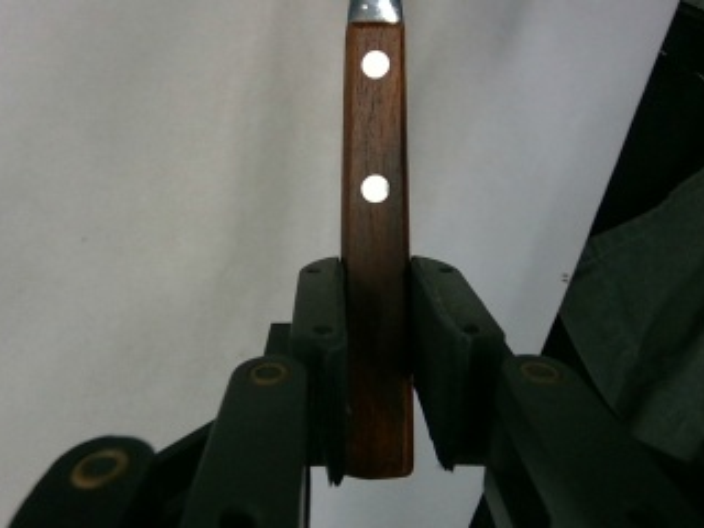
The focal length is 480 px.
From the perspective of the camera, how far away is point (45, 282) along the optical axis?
0.131 meters

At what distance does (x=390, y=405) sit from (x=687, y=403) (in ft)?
0.627

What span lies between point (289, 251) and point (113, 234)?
51 millimetres

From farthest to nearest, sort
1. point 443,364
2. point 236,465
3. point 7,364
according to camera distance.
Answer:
1. point 7,364
2. point 443,364
3. point 236,465

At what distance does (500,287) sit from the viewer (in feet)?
0.510

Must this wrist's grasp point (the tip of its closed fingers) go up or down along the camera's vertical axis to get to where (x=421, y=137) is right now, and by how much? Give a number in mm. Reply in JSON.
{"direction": "up", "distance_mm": 46}

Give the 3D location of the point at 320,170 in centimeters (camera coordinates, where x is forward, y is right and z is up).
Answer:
(14.5, -1.0, 2.9)

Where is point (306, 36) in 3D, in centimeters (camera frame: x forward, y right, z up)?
(14.5, -1.4, 7.0)

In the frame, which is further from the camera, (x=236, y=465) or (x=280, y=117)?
(x=280, y=117)

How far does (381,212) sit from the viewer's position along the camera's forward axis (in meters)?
0.088

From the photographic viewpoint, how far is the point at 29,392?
130 mm

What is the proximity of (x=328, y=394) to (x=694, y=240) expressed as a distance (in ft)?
0.726

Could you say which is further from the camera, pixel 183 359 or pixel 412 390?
pixel 183 359

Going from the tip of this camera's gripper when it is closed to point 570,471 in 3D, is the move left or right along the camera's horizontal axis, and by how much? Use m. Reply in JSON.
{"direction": "right", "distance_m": 0.017}

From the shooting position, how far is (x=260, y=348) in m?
0.142

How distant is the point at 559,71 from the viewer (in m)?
0.160

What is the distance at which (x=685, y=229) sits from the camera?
222 millimetres

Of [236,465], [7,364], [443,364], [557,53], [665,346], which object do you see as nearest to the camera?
[236,465]

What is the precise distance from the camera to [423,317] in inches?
3.29

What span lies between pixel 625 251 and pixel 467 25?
129 mm

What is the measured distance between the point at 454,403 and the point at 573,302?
6.71 inches

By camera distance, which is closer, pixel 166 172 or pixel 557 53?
pixel 166 172

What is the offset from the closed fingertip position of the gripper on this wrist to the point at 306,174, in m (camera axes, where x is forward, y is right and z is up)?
(0.032, -0.020, 0.034)

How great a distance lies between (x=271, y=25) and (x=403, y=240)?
0.307 feet

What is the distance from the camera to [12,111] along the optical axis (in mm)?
130

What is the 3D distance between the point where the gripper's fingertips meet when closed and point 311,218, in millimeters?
42

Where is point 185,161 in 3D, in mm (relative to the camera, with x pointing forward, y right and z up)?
(138, -49, 30)
